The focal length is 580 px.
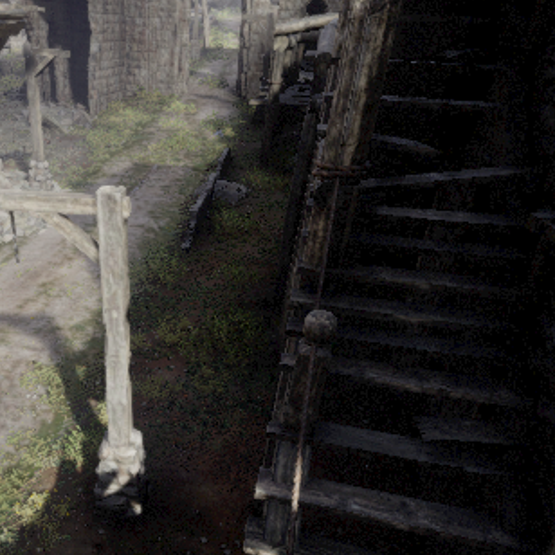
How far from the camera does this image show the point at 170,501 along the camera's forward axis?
8460 mm

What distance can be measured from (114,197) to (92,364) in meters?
6.00

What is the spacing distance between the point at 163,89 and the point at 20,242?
2150 centimetres

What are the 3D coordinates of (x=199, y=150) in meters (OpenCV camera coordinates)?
(-3.63, -5.43, 26.38)

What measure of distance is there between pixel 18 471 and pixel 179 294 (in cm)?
705

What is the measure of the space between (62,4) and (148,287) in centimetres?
2492

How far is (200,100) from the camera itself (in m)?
34.8

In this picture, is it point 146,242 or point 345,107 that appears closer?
point 345,107

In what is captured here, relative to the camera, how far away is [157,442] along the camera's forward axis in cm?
963

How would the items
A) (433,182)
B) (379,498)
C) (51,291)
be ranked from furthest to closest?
1. (51,291)
2. (433,182)
3. (379,498)

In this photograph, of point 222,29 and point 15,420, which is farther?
point 222,29

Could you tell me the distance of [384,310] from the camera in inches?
236

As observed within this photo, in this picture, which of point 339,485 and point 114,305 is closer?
point 339,485

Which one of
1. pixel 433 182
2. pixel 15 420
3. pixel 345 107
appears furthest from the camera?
pixel 15 420

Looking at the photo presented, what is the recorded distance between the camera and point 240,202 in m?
21.4

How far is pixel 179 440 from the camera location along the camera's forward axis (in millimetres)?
9760

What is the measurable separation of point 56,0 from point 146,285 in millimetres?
24321

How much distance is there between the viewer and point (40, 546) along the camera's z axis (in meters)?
7.34

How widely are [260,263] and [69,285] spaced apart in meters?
5.48

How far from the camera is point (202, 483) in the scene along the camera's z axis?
29.3 ft

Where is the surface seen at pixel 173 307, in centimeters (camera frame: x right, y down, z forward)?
(-262, 78, 1418)

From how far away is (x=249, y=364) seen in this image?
40.3 feet

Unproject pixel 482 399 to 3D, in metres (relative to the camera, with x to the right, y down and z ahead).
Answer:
(1.84, 1.15, 5.52)
